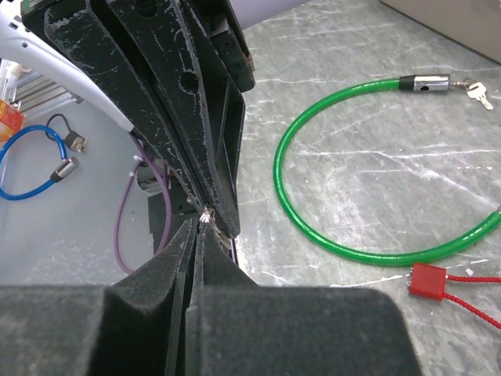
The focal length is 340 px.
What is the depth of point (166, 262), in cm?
9.7
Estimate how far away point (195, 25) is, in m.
0.141
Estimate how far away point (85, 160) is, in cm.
67.1
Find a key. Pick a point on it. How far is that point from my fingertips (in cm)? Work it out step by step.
Where the fingertips would meet: pixel (198, 229), depth ≈ 14.9 cm
Key: pixel (475, 89), depth ≈ 43.8 cm
Forward = object depth - fingertip depth = 43.8 - 14.9 = 28.9 cm
Right of the fingertips ≈ 35.0 cm
Down from the fingertips ≈ -14.5 cm
Distance = √(forward² + right² + down²) = √(28.9² + 35.0² + (-14.5)²) = 47.6 cm
